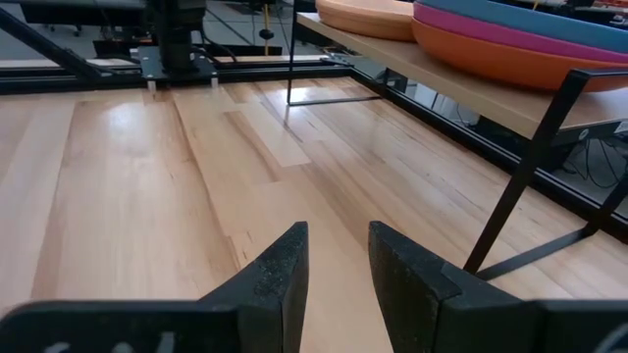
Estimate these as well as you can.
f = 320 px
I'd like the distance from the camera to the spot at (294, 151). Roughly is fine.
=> About 43 cm
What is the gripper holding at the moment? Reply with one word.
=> Nothing
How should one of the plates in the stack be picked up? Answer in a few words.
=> Grip the rim, keep it level
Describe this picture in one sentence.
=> A black robot gripper points over a bare, light wooden surface, with colorful plates on a raised wooden shelf to the right.
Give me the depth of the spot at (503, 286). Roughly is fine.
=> About 27 cm
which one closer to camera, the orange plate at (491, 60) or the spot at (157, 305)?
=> The spot at (157, 305)
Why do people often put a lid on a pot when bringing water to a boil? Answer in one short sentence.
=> The lid traps heat, so the water boils sooner.
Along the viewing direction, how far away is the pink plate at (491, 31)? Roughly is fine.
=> About 22 cm
